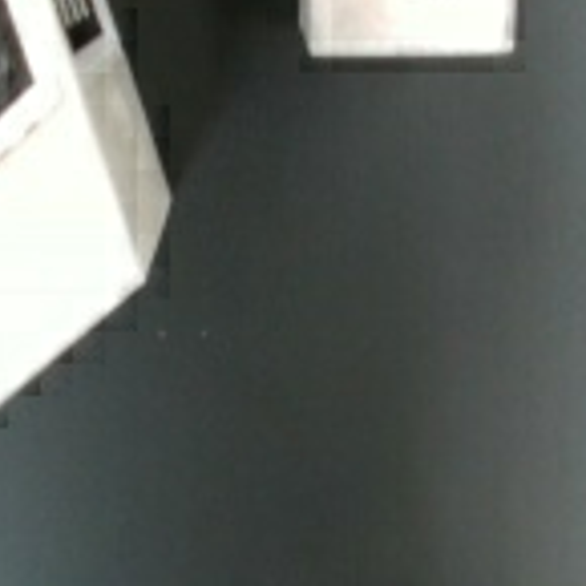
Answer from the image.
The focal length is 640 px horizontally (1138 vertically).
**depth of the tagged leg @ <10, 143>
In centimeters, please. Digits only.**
9.1

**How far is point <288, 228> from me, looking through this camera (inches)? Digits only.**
5.1

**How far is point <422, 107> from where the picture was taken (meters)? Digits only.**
0.126

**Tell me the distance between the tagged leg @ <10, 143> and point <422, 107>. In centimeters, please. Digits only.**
7.5

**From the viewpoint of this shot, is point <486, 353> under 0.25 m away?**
yes

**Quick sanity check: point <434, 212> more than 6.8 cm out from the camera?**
yes

